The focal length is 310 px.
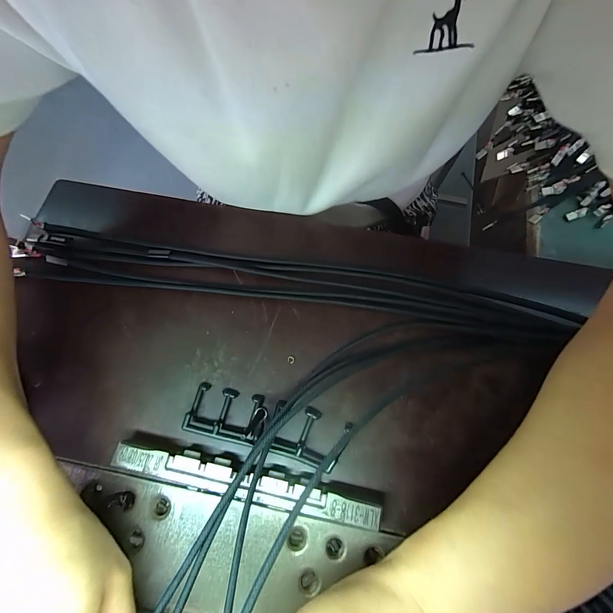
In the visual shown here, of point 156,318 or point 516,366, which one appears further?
point 156,318

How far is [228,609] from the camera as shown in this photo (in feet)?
0.50

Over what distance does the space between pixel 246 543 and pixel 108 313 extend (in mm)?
203

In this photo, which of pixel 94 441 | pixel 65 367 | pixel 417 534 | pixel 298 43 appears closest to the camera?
pixel 298 43

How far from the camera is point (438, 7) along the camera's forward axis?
0.14 m

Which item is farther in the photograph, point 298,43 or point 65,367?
point 65,367

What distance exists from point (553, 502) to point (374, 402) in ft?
0.38

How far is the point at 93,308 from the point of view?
0.26 metres

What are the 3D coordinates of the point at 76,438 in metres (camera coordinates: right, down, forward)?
(-0.165, 0.095, 0.223)

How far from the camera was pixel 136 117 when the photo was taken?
0.19m

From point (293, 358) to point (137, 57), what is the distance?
203 millimetres

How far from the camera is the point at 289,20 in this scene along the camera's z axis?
0.14 metres

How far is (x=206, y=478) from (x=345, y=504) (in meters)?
0.09

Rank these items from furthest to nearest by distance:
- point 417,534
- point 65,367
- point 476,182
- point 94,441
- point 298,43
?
1. point 476,182
2. point 65,367
3. point 94,441
4. point 417,534
5. point 298,43

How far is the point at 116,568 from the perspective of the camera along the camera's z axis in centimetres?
16.5

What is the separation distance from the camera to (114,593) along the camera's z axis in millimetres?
161

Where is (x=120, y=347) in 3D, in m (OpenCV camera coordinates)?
(-0.149, 0.033, 0.249)

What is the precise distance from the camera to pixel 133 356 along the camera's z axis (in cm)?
24.7

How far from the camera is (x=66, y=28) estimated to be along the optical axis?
150 millimetres

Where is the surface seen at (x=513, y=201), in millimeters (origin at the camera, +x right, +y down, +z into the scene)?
(427, -217, 640)

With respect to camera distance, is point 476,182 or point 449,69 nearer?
point 449,69

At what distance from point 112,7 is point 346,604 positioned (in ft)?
0.99

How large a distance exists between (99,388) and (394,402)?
0.739ft
